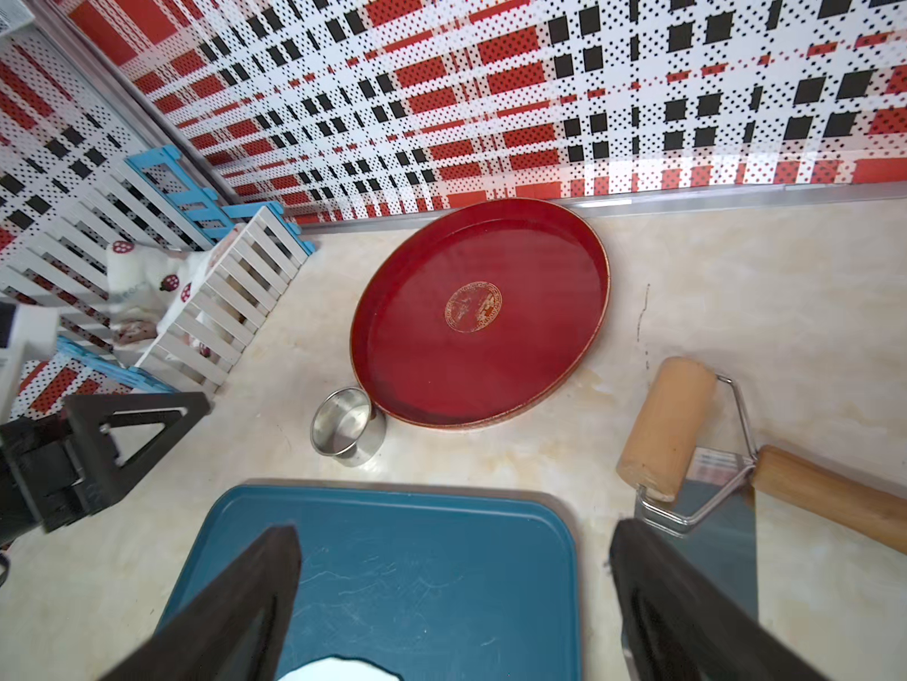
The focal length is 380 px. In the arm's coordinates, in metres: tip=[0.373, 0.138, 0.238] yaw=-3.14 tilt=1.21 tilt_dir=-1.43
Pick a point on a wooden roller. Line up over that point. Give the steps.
Wooden roller: pixel (669, 427)
Going straight down, the gripper lands at: (569, 643)
Error right in the image ≈ 0.095 m
Error up in the image ≈ 0.111 m
Image right, in the arm's axes = (cos(yaw), sin(yaw)) = (cos(-3.14), sin(-3.14)) = (-1.000, -0.002)
Image up, in the arm's axes = (-sin(yaw), cos(yaw)) = (0.002, -1.000)
Move = error right × image right + error up × image up = 0.095 × (-1.000, -0.002) + 0.111 × (0.002, -1.000) = (-0.095, -0.111) m
New position = tip + move = (0.373, 0.138) + (-0.095, -0.111) = (0.278, 0.027) m
Length of the move = √((-0.095)² + (-0.111)²) = 0.146 m
Lined up to begin with (within 0.02 m)? 0.146 ≥ 0.02, so no
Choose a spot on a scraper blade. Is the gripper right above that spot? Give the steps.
Scraper blade: pixel (726, 531)
Going straight down, the gripper lands at: (569, 643)
Error right in the image ≈ 0.114 m
Error up in the image ≈ 0.055 m
Image right, in the arm's axes = (cos(yaw), sin(yaw)) = (cos(-3.14), sin(-3.14)) = (-1.000, -0.002)
Image up, in the arm's axes = (-sin(yaw), cos(yaw)) = (0.002, -1.000)
Move = error right × image right + error up × image up = 0.114 × (-1.000, -0.002) + 0.055 × (0.002, -1.000) = (-0.114, -0.055) m
New position = tip + move = (0.373, 0.138) + (-0.114, -0.055) = (0.259, 0.083) m
Length of the move = √((-0.114)² + (-0.055)²) = 0.127 m
Lined up (within 0.02 m)? 0.127 ≥ 0.02, so no
